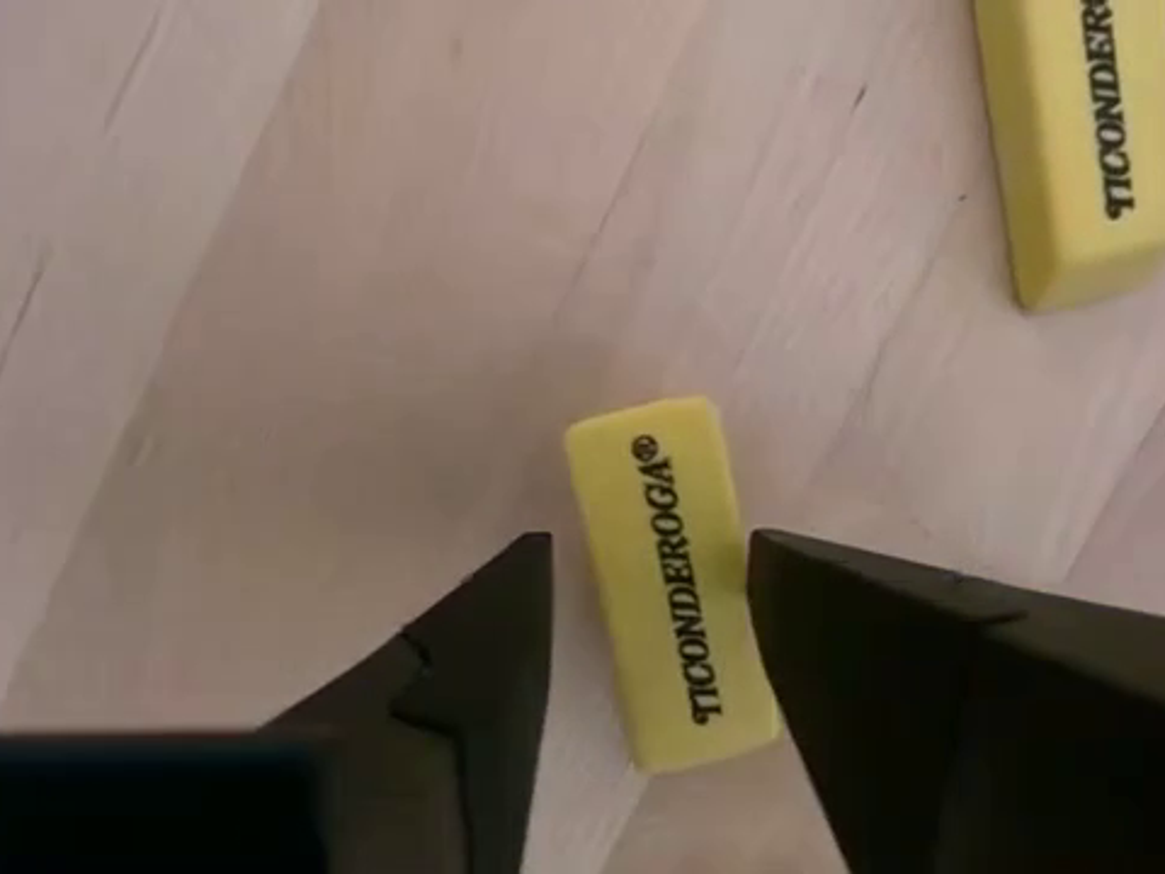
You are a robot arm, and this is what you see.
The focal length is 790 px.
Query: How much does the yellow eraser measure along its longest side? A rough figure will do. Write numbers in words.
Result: fifty-two millimetres
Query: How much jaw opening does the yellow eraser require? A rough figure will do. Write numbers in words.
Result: twenty millimetres
